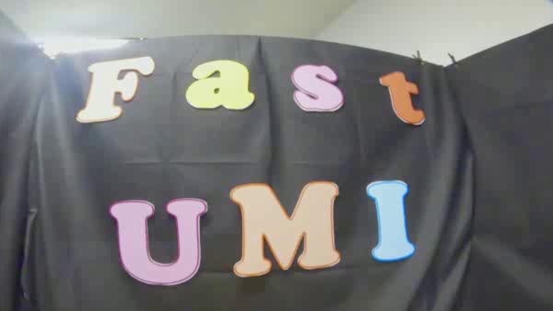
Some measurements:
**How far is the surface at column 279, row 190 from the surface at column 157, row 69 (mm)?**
Roughly 676mm.

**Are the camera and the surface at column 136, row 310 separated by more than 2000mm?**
No.

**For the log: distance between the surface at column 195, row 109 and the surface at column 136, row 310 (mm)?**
That's roughly 760mm.

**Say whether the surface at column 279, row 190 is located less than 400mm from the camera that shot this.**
No.

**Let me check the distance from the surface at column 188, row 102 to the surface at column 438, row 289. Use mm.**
About 1228mm, straight-line.

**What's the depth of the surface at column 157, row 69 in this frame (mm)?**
Roughly 1031mm from the viewpoint.

